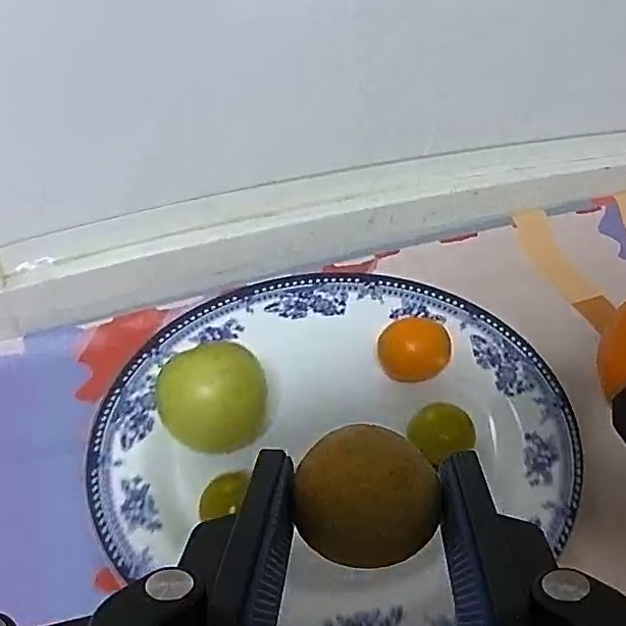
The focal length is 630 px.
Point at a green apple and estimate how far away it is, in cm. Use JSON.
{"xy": [210, 398], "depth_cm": 24.9}
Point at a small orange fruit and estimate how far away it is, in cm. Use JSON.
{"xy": [413, 349], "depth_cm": 29.5}
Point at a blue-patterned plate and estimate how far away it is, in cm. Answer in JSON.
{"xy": [525, 393], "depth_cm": 29.0}
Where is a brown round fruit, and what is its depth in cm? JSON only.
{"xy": [365, 497], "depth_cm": 10.6}
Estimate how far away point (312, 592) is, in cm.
21.9
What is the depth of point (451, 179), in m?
0.377
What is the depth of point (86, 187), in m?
0.299
